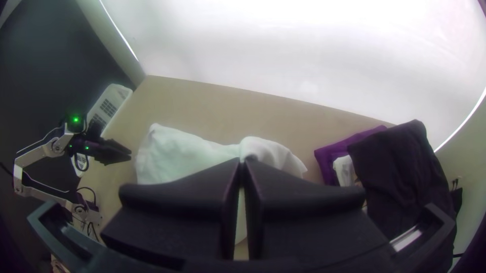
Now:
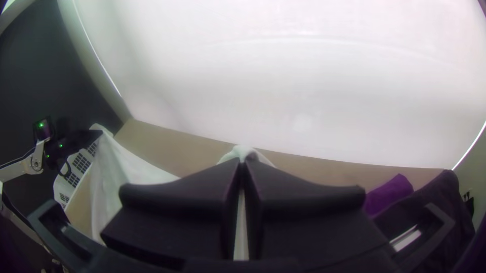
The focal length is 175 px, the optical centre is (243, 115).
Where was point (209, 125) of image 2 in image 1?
[224, 76]
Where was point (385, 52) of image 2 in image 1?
[373, 23]
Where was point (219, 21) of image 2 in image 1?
out of view
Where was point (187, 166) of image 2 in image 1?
[207, 107]
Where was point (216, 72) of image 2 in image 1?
[234, 30]
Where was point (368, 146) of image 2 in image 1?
[360, 101]
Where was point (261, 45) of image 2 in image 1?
[273, 10]
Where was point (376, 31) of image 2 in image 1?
[366, 6]
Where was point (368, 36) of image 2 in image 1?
[359, 9]
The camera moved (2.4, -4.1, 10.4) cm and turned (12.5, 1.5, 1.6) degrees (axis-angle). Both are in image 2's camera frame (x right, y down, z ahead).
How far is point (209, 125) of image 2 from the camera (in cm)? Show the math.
In image 1: (224, 76)
Lens distortion: small
With the camera's turn undone = (224, 76) rotated by (-12.5, -1.5, -1.6) degrees = (219, 115)
Parallax in x = 219 - 209 = 10 px
Pixels from centre = 219 - 243 = -24 px
Depth = (focal length * move right - pixels from centre * move ahead) / parallax = (175 * 2.4 - (-24) * 10.4) / 10 = (420 - (-249.6)) / 10 = 669.6 / 10 = 67.0 cm
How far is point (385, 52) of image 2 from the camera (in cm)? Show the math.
In image 1: (373, 23)
Lens distortion: too large to triangulate
Depth ≈ 24.8 cm
